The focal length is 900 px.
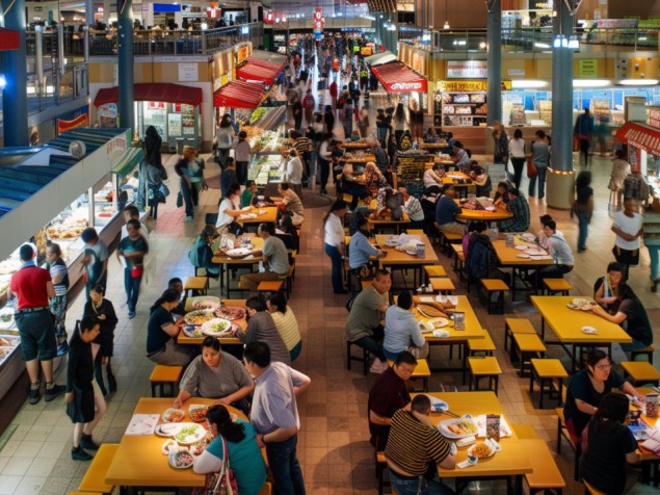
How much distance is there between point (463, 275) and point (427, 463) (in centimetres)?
813

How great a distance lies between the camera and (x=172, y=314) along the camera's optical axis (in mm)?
9897

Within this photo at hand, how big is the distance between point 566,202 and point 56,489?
1450 centimetres

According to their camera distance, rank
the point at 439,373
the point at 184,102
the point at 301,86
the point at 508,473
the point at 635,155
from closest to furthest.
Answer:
1. the point at 508,473
2. the point at 439,373
3. the point at 635,155
4. the point at 184,102
5. the point at 301,86

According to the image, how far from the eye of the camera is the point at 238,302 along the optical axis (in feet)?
35.8

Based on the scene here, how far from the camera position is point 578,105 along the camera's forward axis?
29132 mm

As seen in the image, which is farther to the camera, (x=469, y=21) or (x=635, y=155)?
(x=469, y=21)

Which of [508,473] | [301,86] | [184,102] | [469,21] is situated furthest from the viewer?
[301,86]

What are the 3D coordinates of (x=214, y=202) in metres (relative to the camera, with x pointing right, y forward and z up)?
(-2.74, 21.17, 1.07)

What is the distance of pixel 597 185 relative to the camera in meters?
22.9

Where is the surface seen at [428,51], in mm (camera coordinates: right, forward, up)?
(3259, 29669, 6471)

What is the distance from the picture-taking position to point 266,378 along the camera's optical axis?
7485 millimetres

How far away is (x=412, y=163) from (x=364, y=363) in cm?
809

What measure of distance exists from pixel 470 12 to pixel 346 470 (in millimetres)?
30364

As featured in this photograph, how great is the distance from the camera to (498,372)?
380 inches

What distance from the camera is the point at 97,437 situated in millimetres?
9232

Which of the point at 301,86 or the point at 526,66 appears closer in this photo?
the point at 526,66

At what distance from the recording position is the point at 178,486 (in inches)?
267

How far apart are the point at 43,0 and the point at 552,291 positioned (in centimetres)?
3899

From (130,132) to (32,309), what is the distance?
25.1 feet

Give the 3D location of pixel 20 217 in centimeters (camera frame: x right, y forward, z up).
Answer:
(-335, 961, 32)

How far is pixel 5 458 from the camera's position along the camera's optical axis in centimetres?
876

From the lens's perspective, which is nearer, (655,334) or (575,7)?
(655,334)
